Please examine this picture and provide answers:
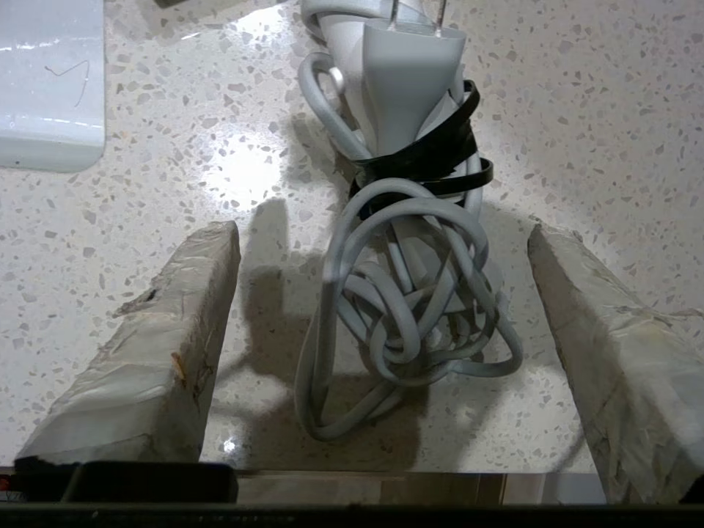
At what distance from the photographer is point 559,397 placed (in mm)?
215

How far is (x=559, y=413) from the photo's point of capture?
8.50 inches

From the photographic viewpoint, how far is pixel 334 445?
0.207 meters

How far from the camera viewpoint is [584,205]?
0.662ft

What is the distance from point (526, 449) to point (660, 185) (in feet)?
0.434

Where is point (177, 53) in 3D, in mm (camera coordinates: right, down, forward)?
(-65, -78, 172)

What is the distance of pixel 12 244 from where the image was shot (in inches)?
6.94

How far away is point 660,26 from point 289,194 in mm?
167

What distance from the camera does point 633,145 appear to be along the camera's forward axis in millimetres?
200

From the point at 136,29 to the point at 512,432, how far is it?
0.748 ft

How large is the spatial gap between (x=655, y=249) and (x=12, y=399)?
0.922 ft

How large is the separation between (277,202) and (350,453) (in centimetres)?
11.5

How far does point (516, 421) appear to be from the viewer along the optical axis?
0.703 feet

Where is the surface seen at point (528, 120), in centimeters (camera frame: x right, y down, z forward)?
(7.2, -5.9, 19.2)

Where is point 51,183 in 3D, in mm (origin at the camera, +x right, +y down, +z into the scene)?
(-114, -30, 175)

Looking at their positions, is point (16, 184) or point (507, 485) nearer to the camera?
point (16, 184)

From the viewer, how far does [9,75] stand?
0.552ft

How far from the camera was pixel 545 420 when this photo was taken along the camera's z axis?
216 mm

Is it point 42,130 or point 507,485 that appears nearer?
point 42,130

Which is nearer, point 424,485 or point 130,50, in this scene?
point 130,50

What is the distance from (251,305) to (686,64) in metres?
0.208
